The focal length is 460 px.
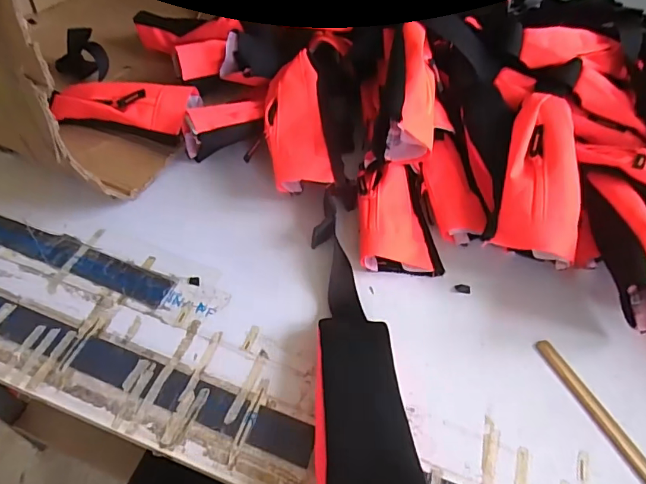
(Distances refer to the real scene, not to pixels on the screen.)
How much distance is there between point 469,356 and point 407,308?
3.32 inches

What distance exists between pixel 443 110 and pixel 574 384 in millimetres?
370

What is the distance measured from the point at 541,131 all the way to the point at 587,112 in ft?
0.31

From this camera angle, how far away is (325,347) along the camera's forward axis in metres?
0.47

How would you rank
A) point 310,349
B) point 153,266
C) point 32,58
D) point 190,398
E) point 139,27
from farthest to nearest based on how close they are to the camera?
point 139,27 > point 153,266 > point 310,349 > point 190,398 > point 32,58

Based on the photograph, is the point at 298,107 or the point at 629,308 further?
the point at 298,107

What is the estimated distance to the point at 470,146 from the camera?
633mm

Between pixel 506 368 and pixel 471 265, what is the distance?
132 mm

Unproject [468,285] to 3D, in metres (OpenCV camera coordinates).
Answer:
(0.174, 0.053, 0.568)

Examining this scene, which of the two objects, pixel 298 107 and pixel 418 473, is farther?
pixel 298 107

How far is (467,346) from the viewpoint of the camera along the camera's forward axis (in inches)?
20.57

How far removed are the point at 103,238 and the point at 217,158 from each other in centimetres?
19.5

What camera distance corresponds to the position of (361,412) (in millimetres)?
427

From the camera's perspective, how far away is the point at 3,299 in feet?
1.62

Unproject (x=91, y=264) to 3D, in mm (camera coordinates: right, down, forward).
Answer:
(-274, 26, 534)

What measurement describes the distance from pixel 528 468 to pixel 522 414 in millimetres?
51

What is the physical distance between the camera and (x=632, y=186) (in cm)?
56.7

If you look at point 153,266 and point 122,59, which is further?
point 122,59

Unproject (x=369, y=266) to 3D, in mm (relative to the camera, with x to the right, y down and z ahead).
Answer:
(55, 30, 569)

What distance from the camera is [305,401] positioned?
46.3cm

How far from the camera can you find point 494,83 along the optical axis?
25.30 inches

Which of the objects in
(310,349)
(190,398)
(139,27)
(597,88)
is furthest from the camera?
(139,27)

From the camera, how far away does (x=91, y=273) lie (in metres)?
0.53
